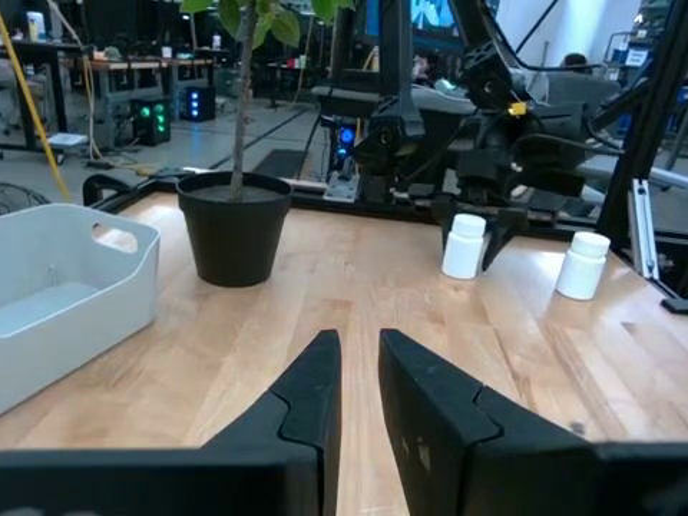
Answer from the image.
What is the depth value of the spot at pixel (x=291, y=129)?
From the viewpoint of this photo, the spot at pixel (x=291, y=129) is 573.2 centimetres away.
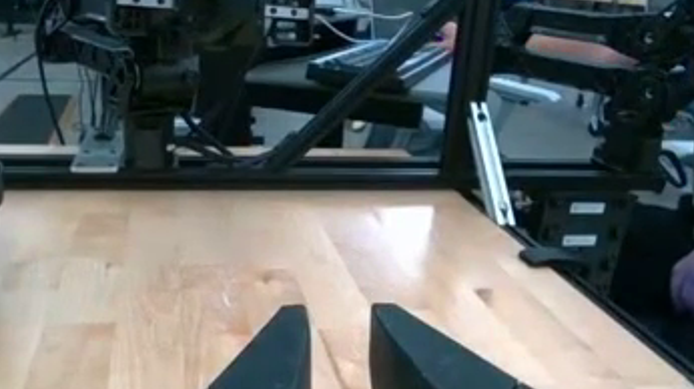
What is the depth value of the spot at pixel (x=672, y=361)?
From the viewpoint of this photo, the spot at pixel (x=672, y=361) is 46.4 centimetres away.
